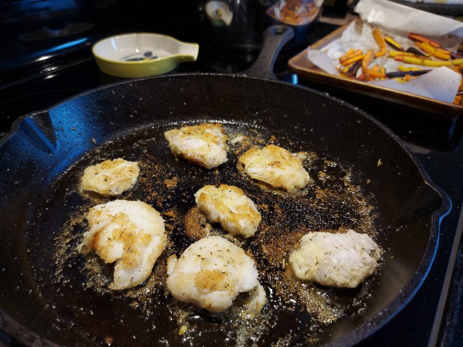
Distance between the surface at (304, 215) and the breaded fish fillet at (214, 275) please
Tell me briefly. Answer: Best guess: 10 cm.
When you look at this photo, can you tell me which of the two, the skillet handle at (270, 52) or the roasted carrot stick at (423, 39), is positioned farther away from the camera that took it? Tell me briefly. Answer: Probably the roasted carrot stick.
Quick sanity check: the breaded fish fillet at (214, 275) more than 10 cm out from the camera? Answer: yes
